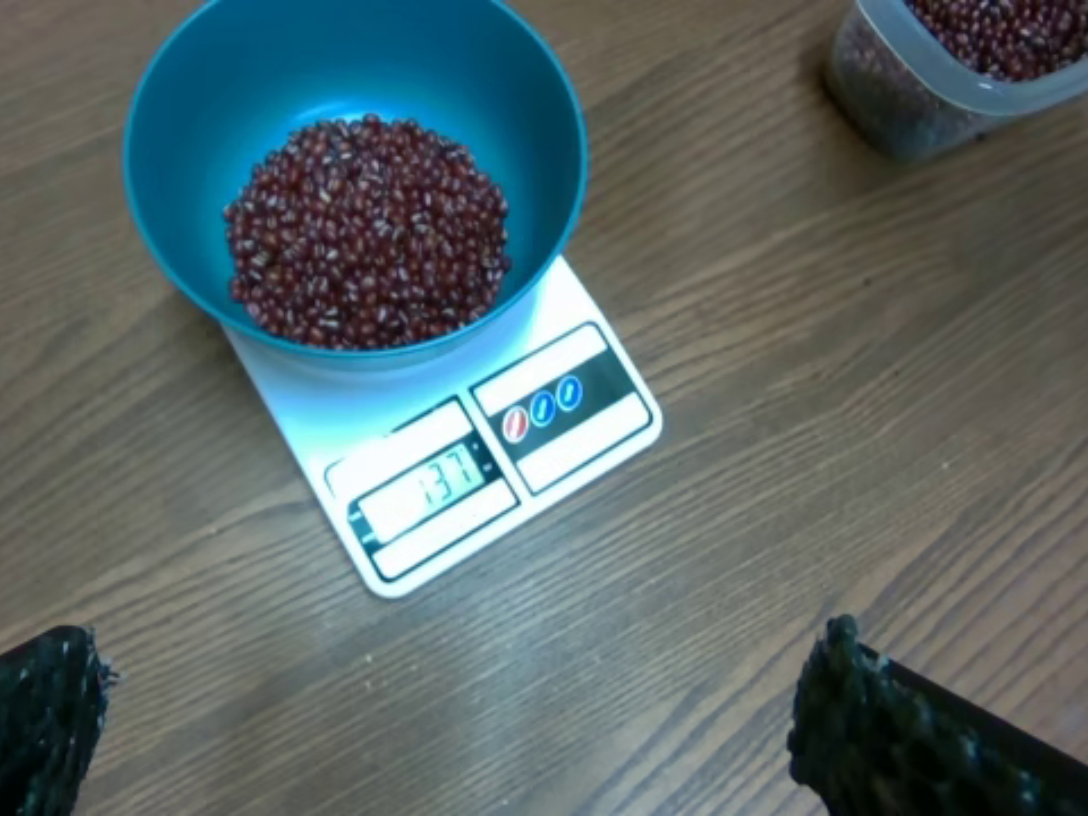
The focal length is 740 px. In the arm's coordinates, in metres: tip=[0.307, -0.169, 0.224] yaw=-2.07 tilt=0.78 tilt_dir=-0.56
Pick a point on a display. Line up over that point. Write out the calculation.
Display: at (425, 481)
Where the gripper would land: (424, 658)
Error right in the image ~ -0.002 m
Error up in the image ~ 0.073 m
Image right, in the arm's axes = (cos(yaw), sin(yaw)) = (cos(-2.07), sin(-2.07)) = (-0.479, -0.878)
Image up, in the arm's axes = (-sin(yaw), cos(yaw)) = (0.878, -0.479)
Move = error right * image right + error up * image up = -0.002 * (-0.479, -0.878) + 0.073 * (0.878, -0.479) = (0.065, -0.033) m
Target = tip + move = (0.307, -0.169) + (0.065, -0.033) = (0.372, -0.202) m
Length of the move = sqrt(0.065**2 + (-0.033)**2) = 0.073 m
Already lined up (within 0.02 m)? 0.073 >= 0.02, so no
